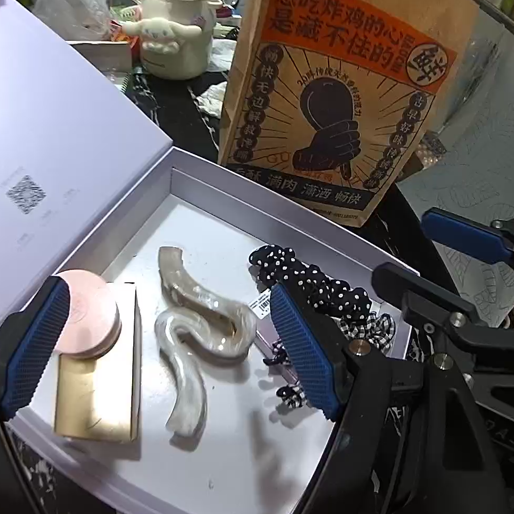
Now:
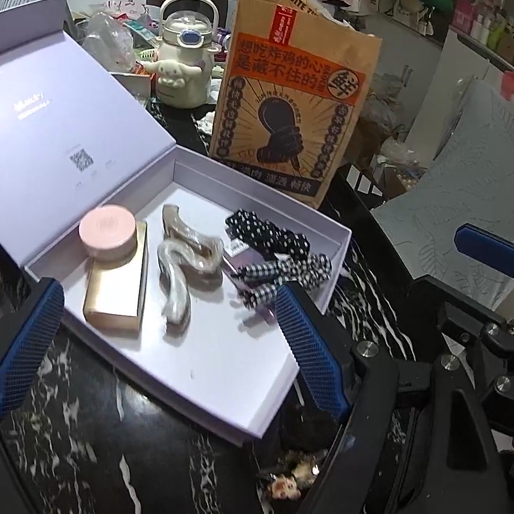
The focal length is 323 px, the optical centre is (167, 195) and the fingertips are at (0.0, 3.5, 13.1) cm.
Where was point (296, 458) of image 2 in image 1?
out of view
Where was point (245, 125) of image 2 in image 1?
[278, 118]
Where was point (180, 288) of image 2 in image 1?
[193, 389]
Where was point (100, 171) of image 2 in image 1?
[57, 210]
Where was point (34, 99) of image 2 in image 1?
out of view
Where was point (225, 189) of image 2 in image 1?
[247, 210]
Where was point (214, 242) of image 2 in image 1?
[238, 310]
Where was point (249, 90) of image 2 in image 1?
[289, 66]
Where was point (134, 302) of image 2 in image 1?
[125, 415]
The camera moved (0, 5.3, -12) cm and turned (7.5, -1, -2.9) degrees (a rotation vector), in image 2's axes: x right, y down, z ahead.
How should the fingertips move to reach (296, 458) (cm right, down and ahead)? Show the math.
Same point in image 1: out of view, so can't triangulate
Estimated depth ≈ 18.0 cm
Right of the camera ≈ 10.5 cm
Down from the camera ≈ 21.3 cm
From the fingertips = (right, down, depth) − fingertips = (10.5, 21.3, 18.0) − (0.0, 3.5, 13.1) = (10.5, 17.8, 4.9) cm
Is that point where the fingertips would close? no
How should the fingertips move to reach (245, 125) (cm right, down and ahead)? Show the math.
Same point in image 1: (278, 118)
Lens distortion: small
Without the rotation = (278, 118) rotated by (-7.5, 1, 2.9) degrees = (285, 167)
Disparity in y = 167 − 125 = 42 px
Pixels from centre = 167 − 195 = -28 px
Depth = (focal length × move down − pixels from centre × move ahead) / disparity = (323 × 5.3 − (-28) × (-12)) / 42 = (1711.9 − 336) / 42 = 1375.9 / 42 = 32.8 cm
Right of the camera ≈ 8.3 cm
Down from the camera ≈ -7.3 cm
From the fingertips = (right, down, depth) − fingertips = (8.3, -7.3, 32.8) − (0.0, 3.5, 13.1) = (8.3, -10.8, 19.7) cm
Is that point where the fingertips would close? no
